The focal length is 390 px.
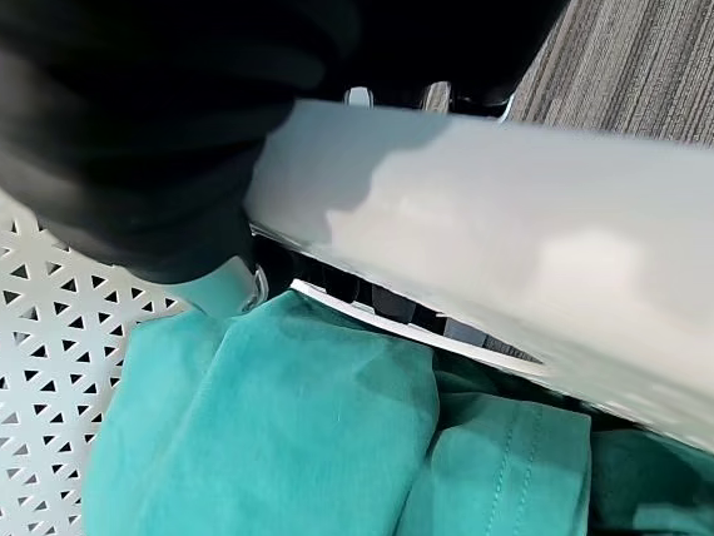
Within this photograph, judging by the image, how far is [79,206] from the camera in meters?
0.063

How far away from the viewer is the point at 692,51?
645 mm

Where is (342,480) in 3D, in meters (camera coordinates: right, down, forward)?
(-0.004, 0.064, 0.115)

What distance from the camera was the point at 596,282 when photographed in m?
0.055

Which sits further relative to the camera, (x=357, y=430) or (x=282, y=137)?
(x=357, y=430)

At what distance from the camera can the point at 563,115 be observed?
75.9 centimetres

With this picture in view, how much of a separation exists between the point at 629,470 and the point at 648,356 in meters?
0.079

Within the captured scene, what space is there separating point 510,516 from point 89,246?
0.118 metres

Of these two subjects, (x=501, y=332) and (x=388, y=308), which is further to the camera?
(x=388, y=308)

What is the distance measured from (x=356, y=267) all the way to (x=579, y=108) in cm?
82.4

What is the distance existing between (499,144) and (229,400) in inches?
4.47

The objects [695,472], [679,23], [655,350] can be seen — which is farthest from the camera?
[679,23]

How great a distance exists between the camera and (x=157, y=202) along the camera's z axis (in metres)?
0.063

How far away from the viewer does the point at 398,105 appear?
0.263 ft

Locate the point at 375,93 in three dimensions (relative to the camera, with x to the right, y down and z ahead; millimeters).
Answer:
(3, -33, 78)

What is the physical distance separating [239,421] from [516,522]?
3.42 inches

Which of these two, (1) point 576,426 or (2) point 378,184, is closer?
(2) point 378,184

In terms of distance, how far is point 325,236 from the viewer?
0.080 meters

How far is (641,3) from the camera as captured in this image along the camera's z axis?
0.711 metres

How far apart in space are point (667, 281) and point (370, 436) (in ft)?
0.313

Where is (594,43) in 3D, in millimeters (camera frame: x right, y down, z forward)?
(427, -403, 751)

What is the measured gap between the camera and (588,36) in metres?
0.760

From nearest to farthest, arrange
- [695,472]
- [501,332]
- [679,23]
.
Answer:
1. [501,332]
2. [695,472]
3. [679,23]
